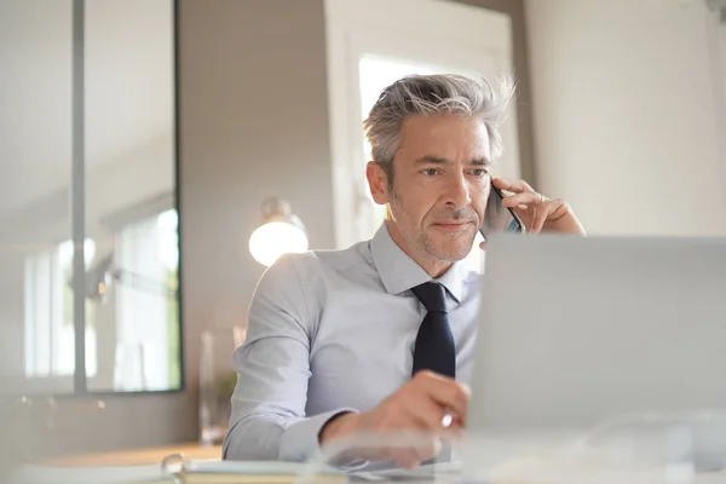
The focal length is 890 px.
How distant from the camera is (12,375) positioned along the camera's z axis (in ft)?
7.11

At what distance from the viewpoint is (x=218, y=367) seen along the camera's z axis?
8.16ft

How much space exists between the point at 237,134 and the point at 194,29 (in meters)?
0.33

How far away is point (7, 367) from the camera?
85.3 inches

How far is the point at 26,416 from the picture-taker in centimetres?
218

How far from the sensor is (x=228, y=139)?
2.68m

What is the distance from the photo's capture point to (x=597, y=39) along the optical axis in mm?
3385

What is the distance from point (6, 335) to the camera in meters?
2.17

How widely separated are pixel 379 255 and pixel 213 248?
101 cm

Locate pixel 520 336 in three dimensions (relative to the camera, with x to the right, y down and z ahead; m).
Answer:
(0.14, 0.09, 0.82)

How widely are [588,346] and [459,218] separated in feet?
2.80

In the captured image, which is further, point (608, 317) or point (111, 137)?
point (111, 137)

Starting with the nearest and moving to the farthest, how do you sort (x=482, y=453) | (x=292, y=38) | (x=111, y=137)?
(x=482, y=453) < (x=111, y=137) < (x=292, y=38)

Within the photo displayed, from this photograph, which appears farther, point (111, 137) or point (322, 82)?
point (322, 82)

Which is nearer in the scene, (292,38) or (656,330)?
(656,330)

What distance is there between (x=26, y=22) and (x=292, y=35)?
863 millimetres

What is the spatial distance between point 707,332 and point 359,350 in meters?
0.80

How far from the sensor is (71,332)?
7.43 ft

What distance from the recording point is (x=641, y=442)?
82 centimetres

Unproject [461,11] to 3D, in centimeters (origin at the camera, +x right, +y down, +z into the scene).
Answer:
(38, -88, 342)

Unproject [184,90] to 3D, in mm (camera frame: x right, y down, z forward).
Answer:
(-522, -444, 2605)

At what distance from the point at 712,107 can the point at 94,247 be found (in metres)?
2.02

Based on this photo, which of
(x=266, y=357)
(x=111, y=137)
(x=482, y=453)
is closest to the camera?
(x=482, y=453)
